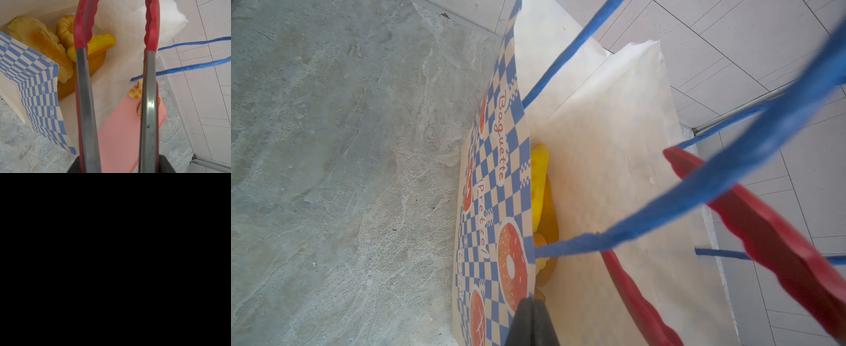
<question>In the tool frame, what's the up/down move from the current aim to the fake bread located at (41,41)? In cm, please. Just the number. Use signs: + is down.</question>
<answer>-1.1</answer>
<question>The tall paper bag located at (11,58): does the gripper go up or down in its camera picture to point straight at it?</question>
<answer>up</answer>
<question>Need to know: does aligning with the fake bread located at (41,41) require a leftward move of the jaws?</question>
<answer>Yes</answer>
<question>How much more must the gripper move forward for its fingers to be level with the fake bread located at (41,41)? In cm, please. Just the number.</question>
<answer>21.4</answer>
